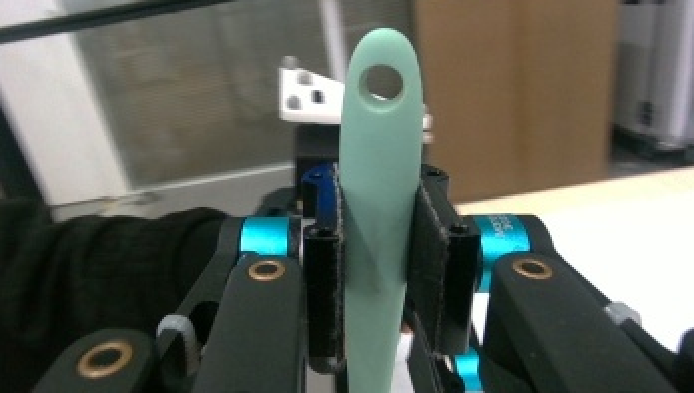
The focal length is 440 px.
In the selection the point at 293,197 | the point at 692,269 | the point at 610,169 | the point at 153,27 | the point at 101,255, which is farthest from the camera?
the point at 153,27

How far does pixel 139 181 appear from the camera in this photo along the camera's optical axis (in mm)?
2692

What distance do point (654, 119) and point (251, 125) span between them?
6.603 feet

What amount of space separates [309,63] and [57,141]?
1.60 meters

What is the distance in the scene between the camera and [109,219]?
1.288 ft

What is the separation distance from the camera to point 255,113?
2543 mm

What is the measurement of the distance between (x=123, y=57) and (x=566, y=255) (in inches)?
101.36

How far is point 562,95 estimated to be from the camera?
1812mm

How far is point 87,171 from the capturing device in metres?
2.62

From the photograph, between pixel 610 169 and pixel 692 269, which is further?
pixel 610 169

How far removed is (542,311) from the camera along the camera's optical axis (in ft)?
0.20

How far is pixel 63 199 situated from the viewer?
2680 millimetres

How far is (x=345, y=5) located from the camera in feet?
7.46

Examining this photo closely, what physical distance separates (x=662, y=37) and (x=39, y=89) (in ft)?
10.22

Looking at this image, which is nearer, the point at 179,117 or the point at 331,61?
the point at 331,61

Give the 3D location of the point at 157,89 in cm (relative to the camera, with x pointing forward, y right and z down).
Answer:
(246.4, -110.4, -62.5)

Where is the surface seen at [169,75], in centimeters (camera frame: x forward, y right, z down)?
(243.3, -102.1, -69.7)

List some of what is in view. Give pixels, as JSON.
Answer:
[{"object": "mint-green handle", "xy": [384, 145]}]
